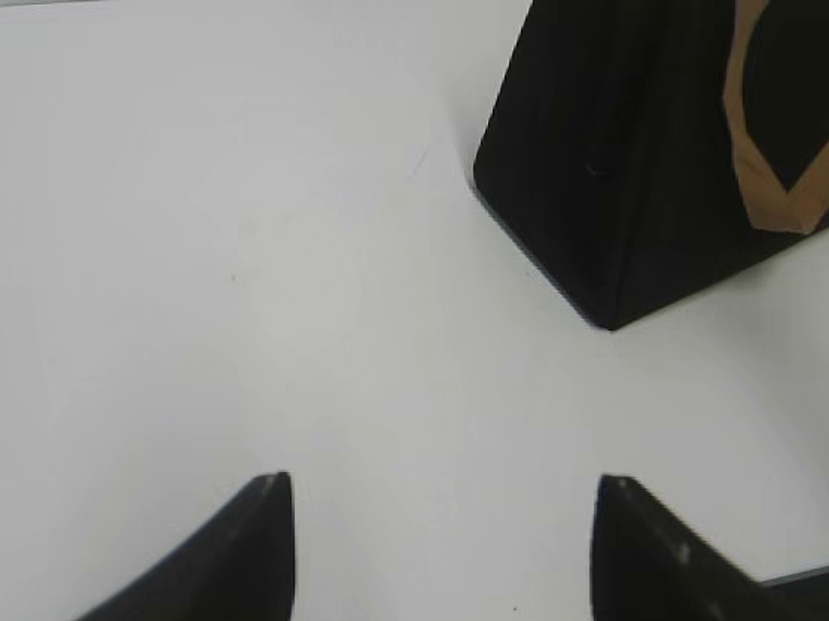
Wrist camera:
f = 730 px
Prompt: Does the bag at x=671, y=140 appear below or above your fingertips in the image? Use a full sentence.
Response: The bag at x=671, y=140 appears above the fingertips in the image.

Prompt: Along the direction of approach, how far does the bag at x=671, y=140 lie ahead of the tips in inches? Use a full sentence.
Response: The remaining forward travel before the fingers are even with the bag at x=671, y=140 is 11.0 inches.

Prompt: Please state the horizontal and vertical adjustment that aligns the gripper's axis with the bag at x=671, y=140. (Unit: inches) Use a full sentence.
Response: To line the gripper up with the bag at x=671, y=140, it should move 4.6 inches right and 1.3 inches up.

